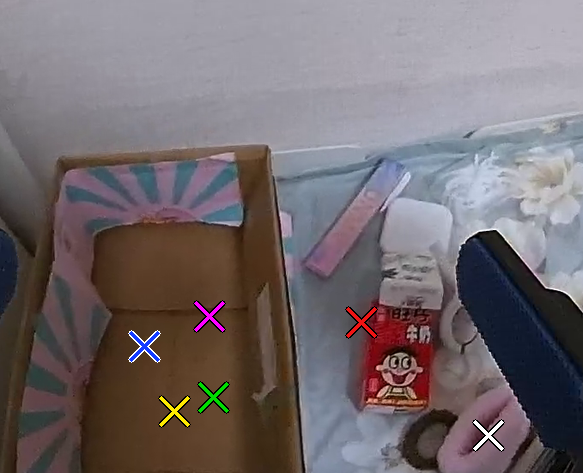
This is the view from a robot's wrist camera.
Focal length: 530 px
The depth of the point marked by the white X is 367 millimeters.
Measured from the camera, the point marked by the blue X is 433 millimeters away.
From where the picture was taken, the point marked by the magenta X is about 449 millimeters away.
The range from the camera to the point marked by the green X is 410 millimeters.
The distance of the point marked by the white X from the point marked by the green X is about 215 millimeters.
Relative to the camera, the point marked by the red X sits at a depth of 447 millimeters.
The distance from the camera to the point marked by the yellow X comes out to 401 millimeters.
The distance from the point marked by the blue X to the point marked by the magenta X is 62 millimeters.
